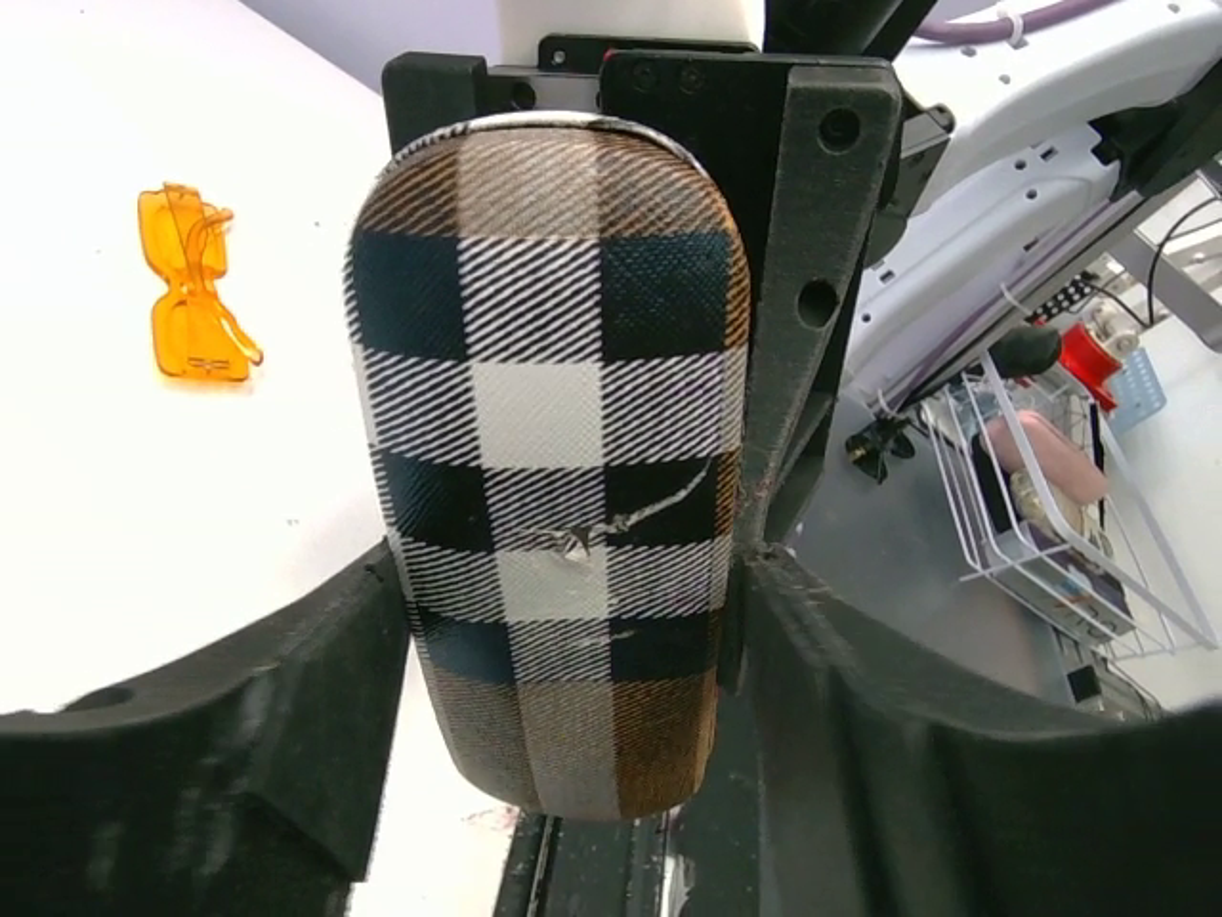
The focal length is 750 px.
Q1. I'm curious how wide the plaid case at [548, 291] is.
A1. roughly 5.8 cm

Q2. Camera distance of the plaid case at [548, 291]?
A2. Around 10.3 cm.

